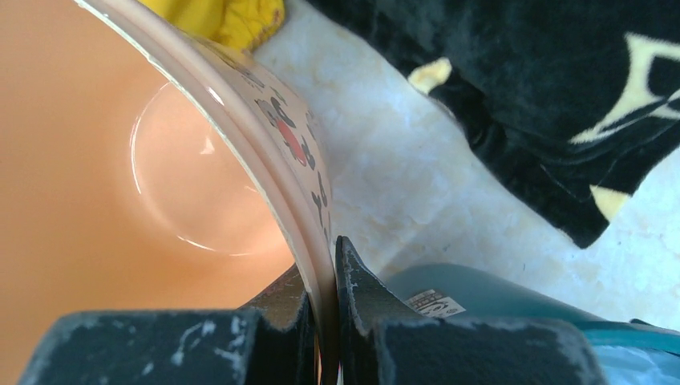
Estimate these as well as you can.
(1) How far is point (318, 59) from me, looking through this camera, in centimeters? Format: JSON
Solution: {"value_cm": 39.8}
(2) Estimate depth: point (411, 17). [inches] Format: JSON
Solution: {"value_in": 13.1}
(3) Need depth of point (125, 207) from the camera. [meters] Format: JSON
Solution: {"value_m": 0.218}
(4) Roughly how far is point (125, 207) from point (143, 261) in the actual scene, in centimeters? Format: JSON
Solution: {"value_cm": 3.6}
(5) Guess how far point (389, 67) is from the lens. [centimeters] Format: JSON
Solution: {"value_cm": 39.6}
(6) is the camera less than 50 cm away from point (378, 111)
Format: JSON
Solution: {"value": true}
